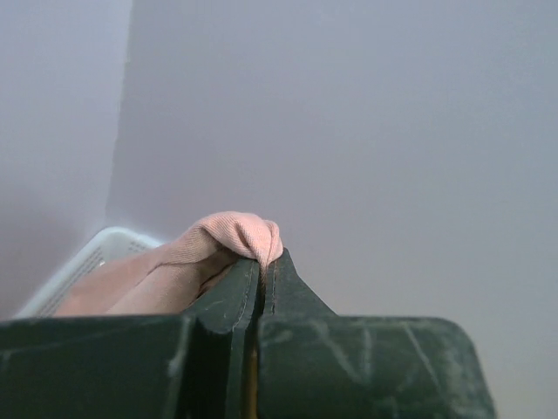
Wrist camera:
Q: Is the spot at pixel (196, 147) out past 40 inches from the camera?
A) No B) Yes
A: A)
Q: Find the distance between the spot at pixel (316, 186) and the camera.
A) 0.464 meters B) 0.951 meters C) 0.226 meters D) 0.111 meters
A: A)
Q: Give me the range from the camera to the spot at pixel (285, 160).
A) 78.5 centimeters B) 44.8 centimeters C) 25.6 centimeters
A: B)
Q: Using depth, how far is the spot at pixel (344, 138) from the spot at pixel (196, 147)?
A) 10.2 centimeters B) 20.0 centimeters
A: B)
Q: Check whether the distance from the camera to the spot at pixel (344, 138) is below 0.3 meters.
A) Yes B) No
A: B)
